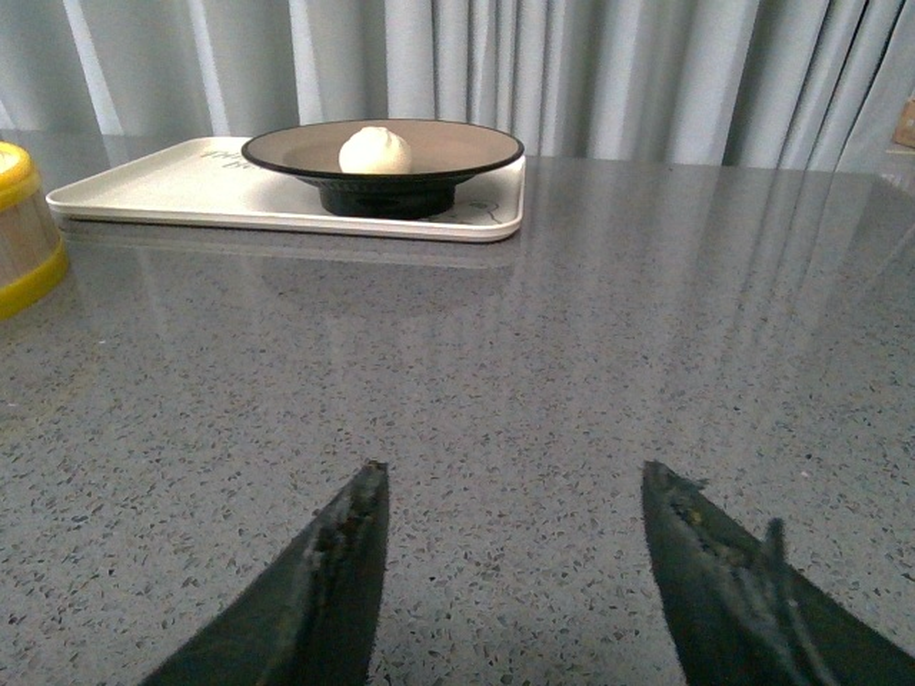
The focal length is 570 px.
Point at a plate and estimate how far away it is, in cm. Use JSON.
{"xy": [452, 150], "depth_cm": 52.0}
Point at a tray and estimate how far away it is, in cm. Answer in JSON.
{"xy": [198, 182], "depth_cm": 55.0}
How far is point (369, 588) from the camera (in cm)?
8.5
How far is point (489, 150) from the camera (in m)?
0.491
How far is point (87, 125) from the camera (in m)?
0.778
